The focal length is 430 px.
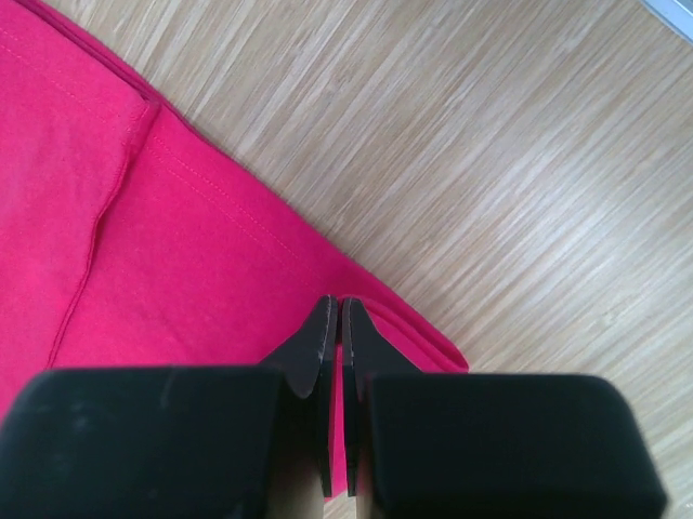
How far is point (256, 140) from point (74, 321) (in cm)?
14.6

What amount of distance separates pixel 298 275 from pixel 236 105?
7.9cm

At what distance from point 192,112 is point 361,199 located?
0.09 meters

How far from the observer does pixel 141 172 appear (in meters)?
0.20

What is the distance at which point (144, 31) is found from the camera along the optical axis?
18.5 cm

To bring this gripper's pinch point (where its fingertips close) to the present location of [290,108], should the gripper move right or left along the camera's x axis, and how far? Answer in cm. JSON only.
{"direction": "left", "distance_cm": 2.1}

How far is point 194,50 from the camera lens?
7.14 inches

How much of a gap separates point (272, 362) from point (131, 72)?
0.553ft

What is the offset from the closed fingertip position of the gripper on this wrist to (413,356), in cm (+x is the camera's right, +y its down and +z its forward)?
(3.1, 2.4, 3.3)

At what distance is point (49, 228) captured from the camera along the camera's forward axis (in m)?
0.22

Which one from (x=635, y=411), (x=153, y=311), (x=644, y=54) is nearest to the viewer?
(x=644, y=54)

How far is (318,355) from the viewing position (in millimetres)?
92

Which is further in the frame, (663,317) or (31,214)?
(31,214)

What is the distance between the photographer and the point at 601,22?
146mm

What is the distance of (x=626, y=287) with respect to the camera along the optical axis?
16.2 centimetres

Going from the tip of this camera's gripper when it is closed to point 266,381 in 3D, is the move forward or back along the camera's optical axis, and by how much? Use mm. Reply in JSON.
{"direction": "back", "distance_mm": 112}

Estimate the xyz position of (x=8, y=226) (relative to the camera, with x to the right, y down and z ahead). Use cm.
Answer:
(-18.0, -1.7, 22.2)

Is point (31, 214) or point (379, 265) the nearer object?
point (379, 265)

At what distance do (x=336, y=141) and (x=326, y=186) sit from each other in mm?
19

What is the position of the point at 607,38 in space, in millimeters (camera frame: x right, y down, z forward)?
(91, -77, 147)

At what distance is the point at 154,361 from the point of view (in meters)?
0.22

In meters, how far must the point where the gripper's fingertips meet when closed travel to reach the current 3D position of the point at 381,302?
0.04

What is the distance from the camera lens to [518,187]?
0.16m

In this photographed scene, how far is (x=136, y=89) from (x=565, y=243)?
0.20 meters

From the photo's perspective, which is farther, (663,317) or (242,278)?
(242,278)

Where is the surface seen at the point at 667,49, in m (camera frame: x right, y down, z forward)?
(0.109, -0.072, 0.144)

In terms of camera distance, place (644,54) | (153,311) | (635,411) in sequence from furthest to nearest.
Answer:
(153,311) > (635,411) > (644,54)
